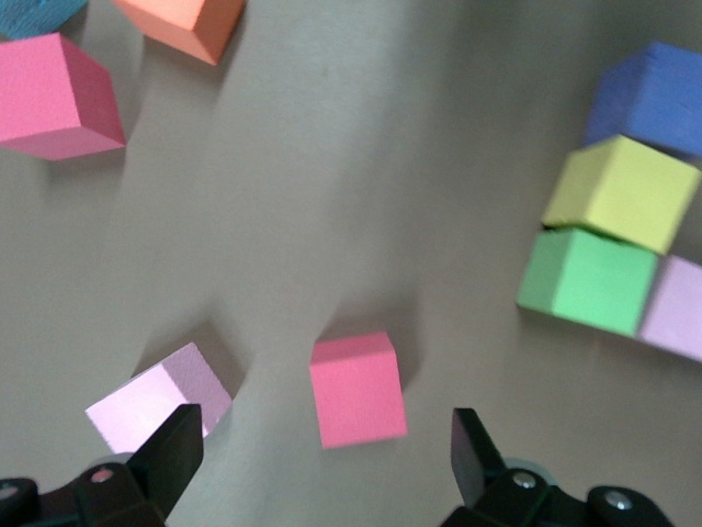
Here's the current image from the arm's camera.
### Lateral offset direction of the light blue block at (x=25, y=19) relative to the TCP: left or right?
Left.

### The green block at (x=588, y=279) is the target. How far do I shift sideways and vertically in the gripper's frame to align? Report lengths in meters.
Shift 0.170m to the right and 0.044m up.

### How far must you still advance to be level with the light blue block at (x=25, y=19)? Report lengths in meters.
0.169m more.

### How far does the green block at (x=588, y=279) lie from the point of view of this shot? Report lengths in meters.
Looks like 0.288m.

